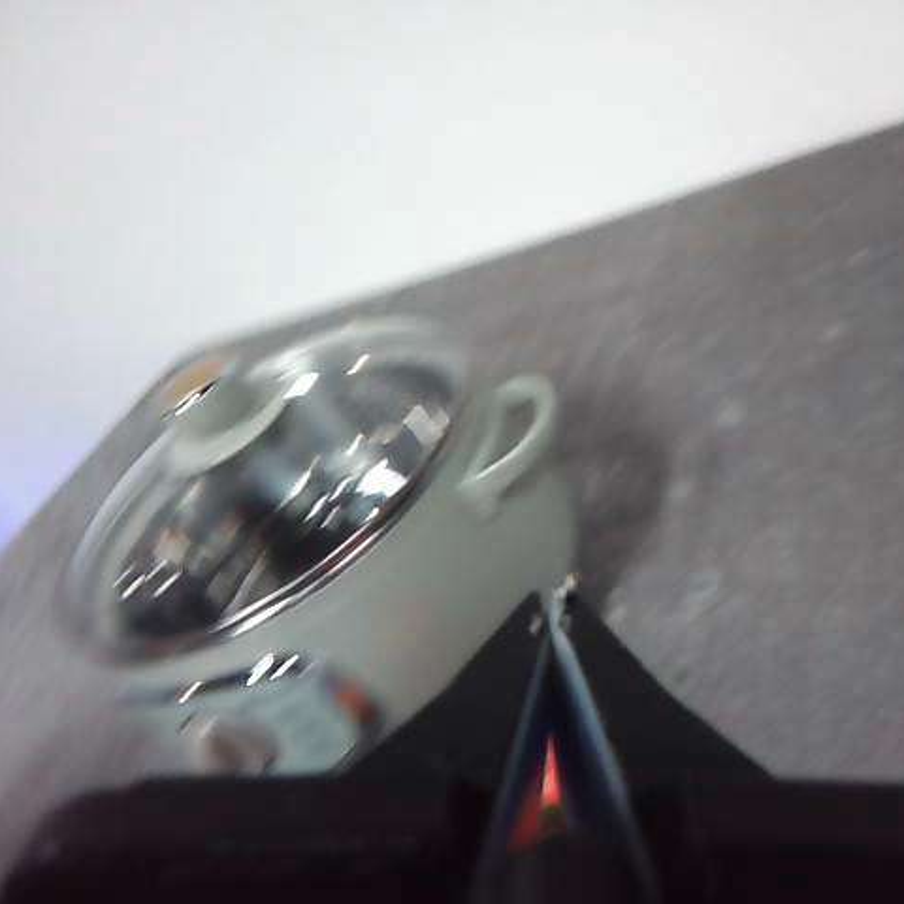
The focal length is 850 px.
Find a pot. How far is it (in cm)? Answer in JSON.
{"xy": [338, 513], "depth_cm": 54.4}
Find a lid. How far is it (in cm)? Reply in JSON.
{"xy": [225, 547], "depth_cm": 51.7}
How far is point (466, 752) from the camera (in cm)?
8.3
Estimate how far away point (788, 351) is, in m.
0.539
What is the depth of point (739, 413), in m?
0.516
